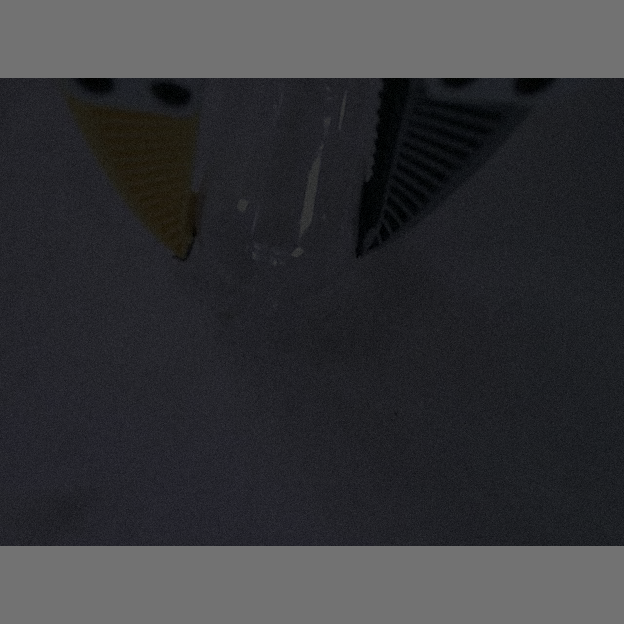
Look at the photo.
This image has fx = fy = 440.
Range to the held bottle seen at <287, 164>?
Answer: About 12.0cm
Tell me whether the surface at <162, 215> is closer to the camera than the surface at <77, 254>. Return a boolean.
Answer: True
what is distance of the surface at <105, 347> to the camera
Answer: About 13.4cm
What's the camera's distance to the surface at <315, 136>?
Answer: About 12.2cm
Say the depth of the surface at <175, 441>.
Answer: About 12.9cm
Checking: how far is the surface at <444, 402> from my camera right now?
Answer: About 12.7cm
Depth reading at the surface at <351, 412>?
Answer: About 12.8cm
